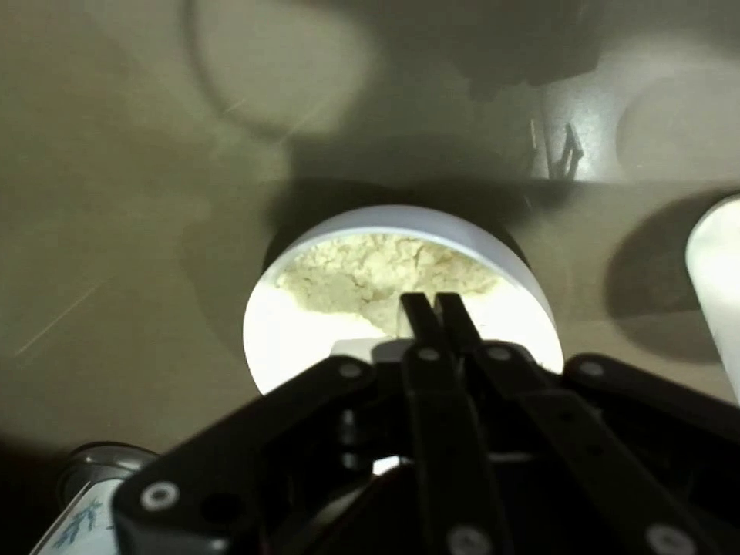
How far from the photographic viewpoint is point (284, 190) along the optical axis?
328mm

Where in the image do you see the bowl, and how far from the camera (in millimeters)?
(406, 218), 261 millimeters

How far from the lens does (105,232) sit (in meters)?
0.373

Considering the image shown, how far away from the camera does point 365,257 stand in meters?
0.275

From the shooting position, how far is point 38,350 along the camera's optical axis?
17.86 inches

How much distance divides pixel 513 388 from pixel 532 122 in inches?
7.80

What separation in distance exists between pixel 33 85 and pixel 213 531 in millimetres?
336

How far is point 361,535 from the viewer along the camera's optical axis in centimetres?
8.1

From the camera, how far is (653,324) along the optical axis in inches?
12.70

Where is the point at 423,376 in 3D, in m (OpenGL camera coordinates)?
(0.011, -0.021, -0.119)

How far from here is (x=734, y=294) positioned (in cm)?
23.7

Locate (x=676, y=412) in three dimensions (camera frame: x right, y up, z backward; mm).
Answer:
(57, -25, -109)

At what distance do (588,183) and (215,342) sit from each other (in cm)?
26.6

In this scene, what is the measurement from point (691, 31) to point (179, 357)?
14.48 inches

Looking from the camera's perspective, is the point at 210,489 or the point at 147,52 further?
the point at 147,52

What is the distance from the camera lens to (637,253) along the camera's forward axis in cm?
30.4

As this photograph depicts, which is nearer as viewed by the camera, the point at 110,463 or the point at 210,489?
the point at 210,489

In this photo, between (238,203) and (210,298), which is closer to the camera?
(238,203)
